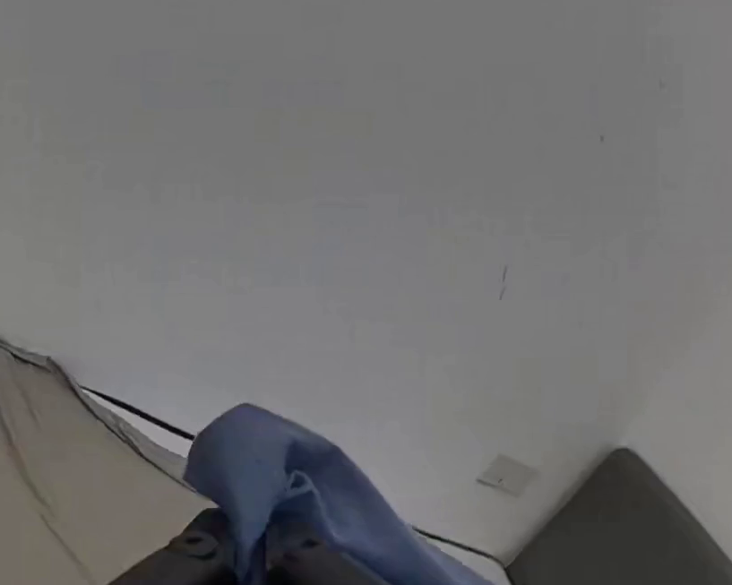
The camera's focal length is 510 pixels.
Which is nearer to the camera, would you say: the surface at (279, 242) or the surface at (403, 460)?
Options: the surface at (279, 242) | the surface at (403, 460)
the surface at (279, 242)
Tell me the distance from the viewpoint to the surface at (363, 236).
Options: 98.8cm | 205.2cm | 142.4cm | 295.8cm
98.8cm
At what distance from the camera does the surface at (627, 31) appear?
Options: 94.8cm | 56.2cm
94.8cm
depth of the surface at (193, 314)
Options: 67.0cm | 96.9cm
96.9cm
